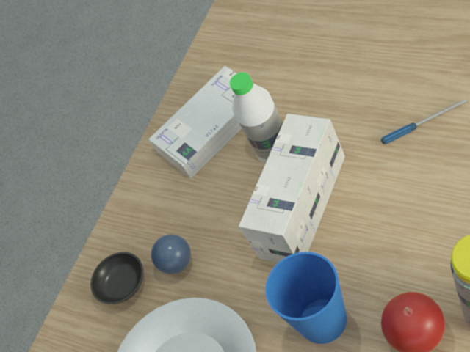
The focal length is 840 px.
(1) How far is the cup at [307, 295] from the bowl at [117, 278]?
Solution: ~29.8 cm.
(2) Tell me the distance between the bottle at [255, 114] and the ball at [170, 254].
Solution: ~22.5 cm.
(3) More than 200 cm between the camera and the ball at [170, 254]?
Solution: No.
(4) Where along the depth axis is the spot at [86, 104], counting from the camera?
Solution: ~266.9 cm.
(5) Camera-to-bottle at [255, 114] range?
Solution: ~115.4 cm.
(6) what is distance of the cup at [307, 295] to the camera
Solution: ~108.4 cm.
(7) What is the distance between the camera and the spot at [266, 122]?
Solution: ~117.0 cm.
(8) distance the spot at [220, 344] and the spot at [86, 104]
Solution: ~168.8 cm.
